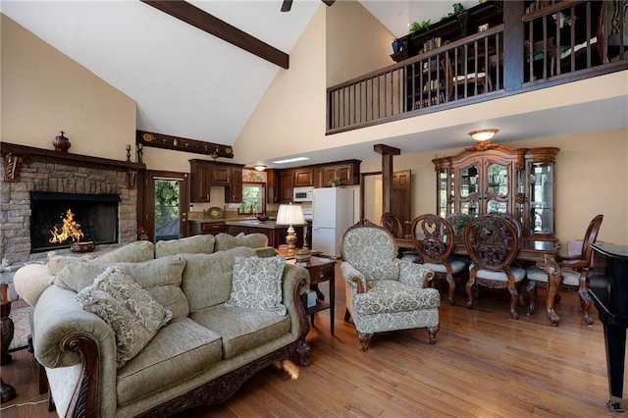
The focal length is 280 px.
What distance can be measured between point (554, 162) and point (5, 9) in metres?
7.89

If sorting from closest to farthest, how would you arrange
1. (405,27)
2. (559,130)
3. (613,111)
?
(613,111) < (559,130) < (405,27)

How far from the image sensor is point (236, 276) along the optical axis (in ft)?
7.56

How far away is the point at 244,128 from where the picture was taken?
6941 mm

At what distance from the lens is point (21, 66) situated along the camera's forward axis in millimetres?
3922

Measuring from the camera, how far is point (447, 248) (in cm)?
349

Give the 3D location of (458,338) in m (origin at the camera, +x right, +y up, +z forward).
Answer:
(1.36, -1.21, 2.68)

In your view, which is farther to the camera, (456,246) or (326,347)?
(456,246)

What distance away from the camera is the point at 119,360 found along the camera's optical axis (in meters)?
1.42

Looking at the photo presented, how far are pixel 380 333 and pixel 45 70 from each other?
18.9 ft

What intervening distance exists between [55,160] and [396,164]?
19.4ft

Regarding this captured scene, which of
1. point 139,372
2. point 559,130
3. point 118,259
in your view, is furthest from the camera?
point 559,130

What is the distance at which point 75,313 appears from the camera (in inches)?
51.5

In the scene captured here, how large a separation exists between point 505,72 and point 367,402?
11.6ft

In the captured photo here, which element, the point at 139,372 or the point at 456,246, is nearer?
the point at 139,372

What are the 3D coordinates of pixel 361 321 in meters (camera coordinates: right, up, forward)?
(0.42, -0.98, 2.49)

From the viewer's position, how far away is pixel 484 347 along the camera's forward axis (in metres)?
2.49

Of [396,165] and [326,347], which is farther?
[396,165]

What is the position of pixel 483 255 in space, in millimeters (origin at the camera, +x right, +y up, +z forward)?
(1946, -536, 3275)

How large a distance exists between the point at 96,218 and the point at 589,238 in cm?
700

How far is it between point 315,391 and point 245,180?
6.30 meters

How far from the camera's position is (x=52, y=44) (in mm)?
4195

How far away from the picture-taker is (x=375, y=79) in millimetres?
5797
